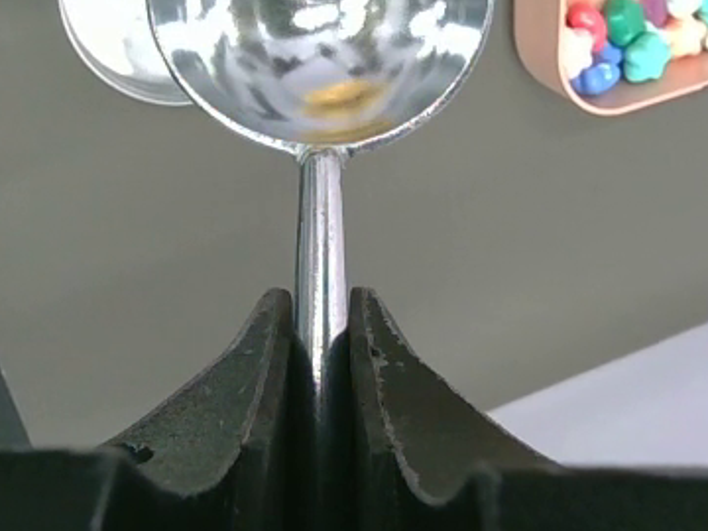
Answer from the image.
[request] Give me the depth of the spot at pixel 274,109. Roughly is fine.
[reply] 12 cm.
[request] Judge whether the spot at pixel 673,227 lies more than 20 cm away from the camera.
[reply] Yes.
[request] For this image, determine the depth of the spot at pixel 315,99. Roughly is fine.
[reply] 12 cm.
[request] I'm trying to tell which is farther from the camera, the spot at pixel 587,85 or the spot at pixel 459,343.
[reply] The spot at pixel 459,343.
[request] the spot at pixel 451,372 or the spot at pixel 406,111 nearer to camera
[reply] The spot at pixel 406,111.
